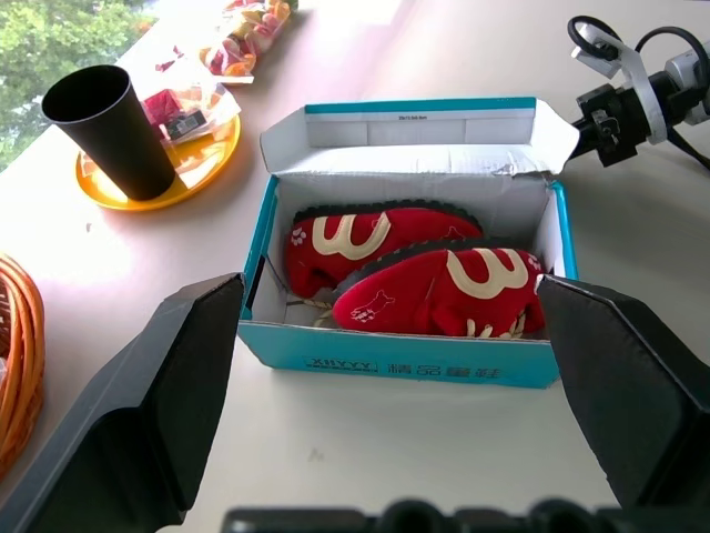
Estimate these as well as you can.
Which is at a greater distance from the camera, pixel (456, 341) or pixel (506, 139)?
pixel (506, 139)
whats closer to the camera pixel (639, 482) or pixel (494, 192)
pixel (639, 482)
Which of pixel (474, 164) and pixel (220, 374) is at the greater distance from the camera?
pixel (474, 164)
